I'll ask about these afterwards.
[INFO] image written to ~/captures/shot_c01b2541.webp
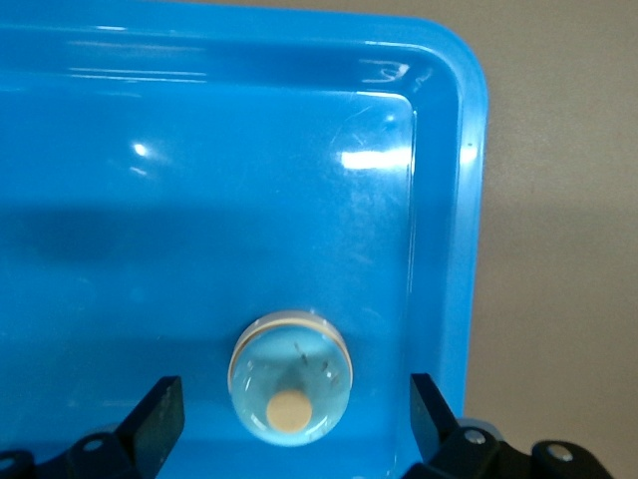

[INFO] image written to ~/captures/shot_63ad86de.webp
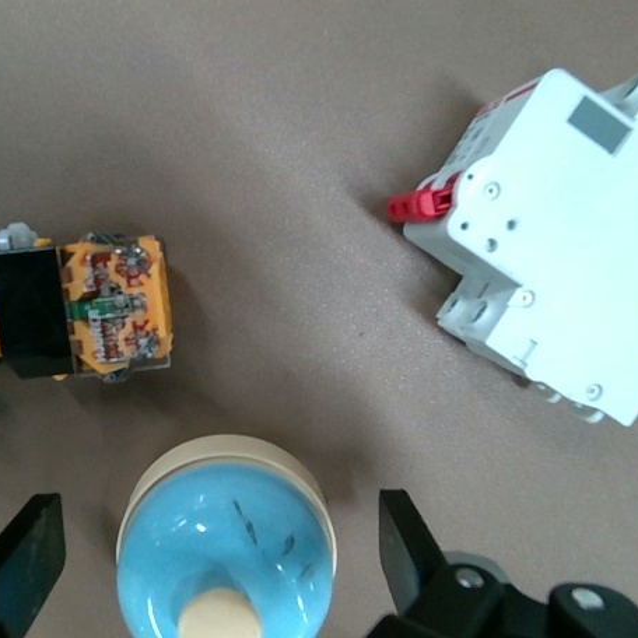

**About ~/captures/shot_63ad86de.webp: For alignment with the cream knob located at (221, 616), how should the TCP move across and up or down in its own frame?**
0.2 centimetres to the right, 0.9 centimetres down

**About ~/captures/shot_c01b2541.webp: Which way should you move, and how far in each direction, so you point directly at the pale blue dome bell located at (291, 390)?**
0.2 centimetres to the left, 0.8 centimetres down

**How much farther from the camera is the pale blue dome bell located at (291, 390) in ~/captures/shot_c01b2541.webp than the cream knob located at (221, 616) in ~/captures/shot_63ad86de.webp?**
4.6 centimetres

